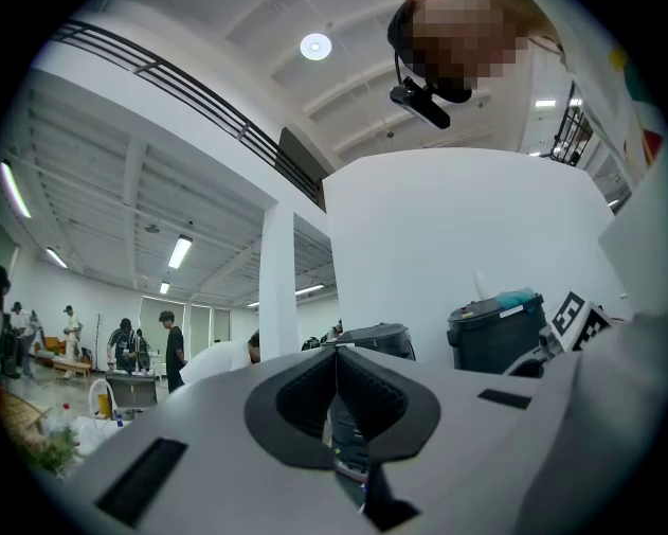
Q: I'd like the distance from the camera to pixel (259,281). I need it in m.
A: 1.31 metres
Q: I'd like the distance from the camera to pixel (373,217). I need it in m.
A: 2.02 metres
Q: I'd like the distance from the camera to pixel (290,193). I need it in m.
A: 1.75 metres
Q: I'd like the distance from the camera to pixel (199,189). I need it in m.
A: 1.36 metres
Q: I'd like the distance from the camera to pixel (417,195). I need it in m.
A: 1.78 metres
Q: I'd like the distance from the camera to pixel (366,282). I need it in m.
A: 1.84 metres
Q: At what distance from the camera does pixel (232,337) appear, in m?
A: 5.17 metres
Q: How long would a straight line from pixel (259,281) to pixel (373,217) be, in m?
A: 1.56 metres
